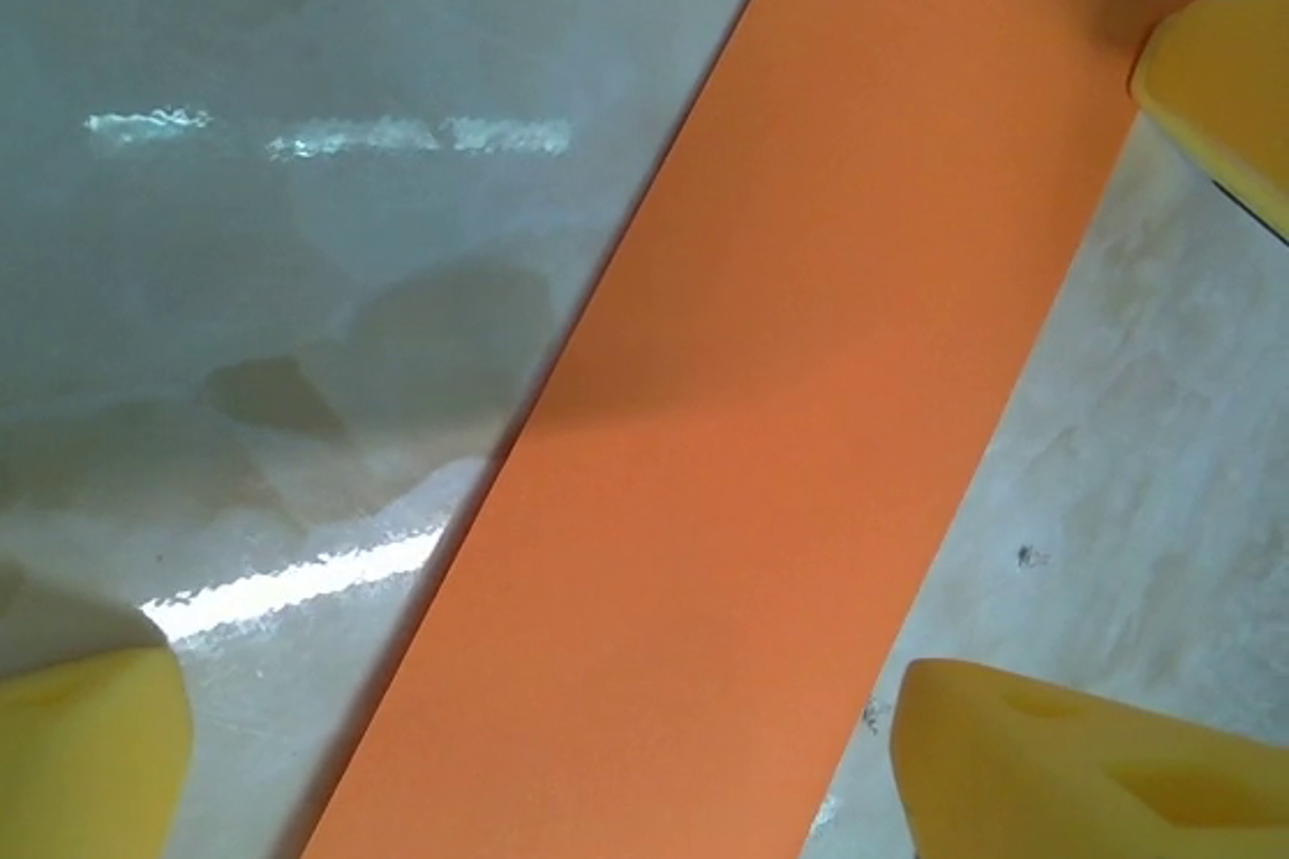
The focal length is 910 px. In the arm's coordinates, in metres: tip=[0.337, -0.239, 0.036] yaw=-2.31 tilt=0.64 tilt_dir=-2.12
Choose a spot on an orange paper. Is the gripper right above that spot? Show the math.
Orange paper: pixel (613, 721)
Going straight down, the gripper lands at: (434, 598)
Gap right in the picture ~ 0.028 m
Gap up in the picture ~ -0.032 m
Picture right, in the arm's axes = (cos(yaw), sin(yaw)) = (cos(-2.31), sin(-2.31)) = (-0.674, -0.739)
Picture up, in the arm's axes = (-sin(yaw), cos(yaw)) = (0.739, -0.674)
Move = gap right * picture right + gap up * picture up = 0.028 * (-0.674, -0.739) + (-0.032) * (0.739, -0.674) = (-0.043, 0.001) m
Target = tip + move = (0.337, -0.239) + (-0.043, 0.001) = (0.294, -0.238) m
Length of the move = sqrt((-0.043)**2 + 0.001**2) = 0.043 m
Lined up (within 0.02 m)? 0.043 >= 0.02, so no
